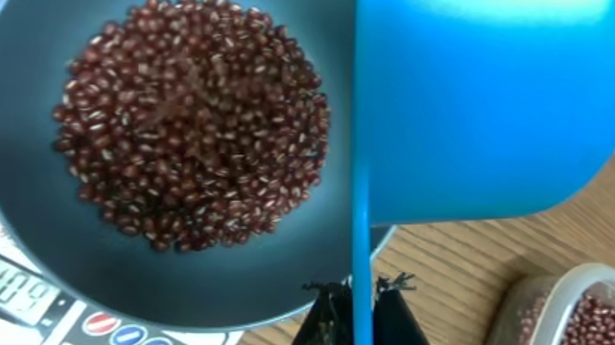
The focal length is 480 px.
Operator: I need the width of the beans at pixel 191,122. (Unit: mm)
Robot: 119 millimetres
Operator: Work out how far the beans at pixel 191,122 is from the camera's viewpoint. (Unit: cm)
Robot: 22.1 centimetres
